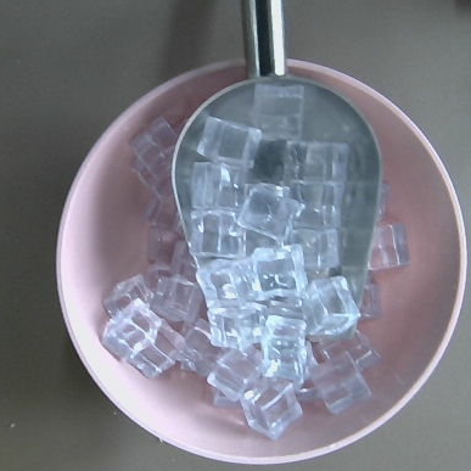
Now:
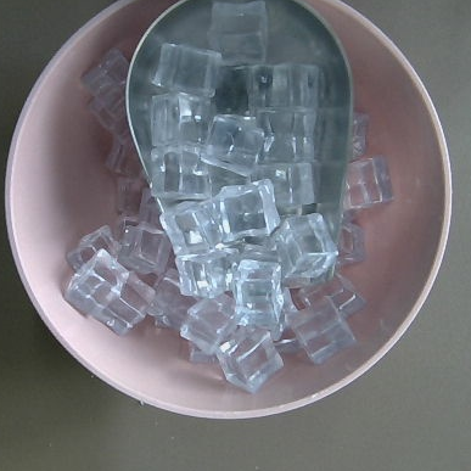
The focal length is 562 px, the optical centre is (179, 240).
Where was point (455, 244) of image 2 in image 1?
[463, 303]
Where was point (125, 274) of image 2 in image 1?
[158, 322]
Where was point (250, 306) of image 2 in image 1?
[275, 359]
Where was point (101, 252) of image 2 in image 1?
[137, 301]
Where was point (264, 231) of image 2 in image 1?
[294, 292]
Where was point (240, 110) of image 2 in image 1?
[274, 179]
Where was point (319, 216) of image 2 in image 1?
[343, 278]
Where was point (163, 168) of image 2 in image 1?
[201, 229]
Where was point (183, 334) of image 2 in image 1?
[209, 380]
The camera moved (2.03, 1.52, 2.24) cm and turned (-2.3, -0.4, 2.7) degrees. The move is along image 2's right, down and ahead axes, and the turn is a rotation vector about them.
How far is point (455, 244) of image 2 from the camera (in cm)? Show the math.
In image 1: (463, 303)
Lens distortion: small
Corrected for the turn = (463, 303) rotated by (2.3, 0.4, -2.7) degrees = (469, 267)
Shift in y = 267 - 244 = 23 px
Pixels from centre = 267 - 240 = 27 px
Depth = (focal length × move down - pixels from centre × move ahead) / shift = (562 × 1.52 - 27 × 2.24) / 23 = (854.24 - 60.48) / 23 = 793.76 / 23 = 34.5 cm
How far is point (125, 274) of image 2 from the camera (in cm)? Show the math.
In image 1: (158, 322)
Lens distortion: small
Corrected for the turn = (158, 322) rotated by (2.3, 0.4, -2.7) degrees = (165, 300)
Shift in x = 165 - 125 = 40 px
Pixels from centre = 165 - 179 = -14 px
Depth = (focal length × move right - pixels from centre × move ahead) / shift = (562 × 2.03 - (-14) × 2.24) / 40 = (1140.86 - (-31.36)) / 40 = 1172.22 / 40 = 29.3 cm
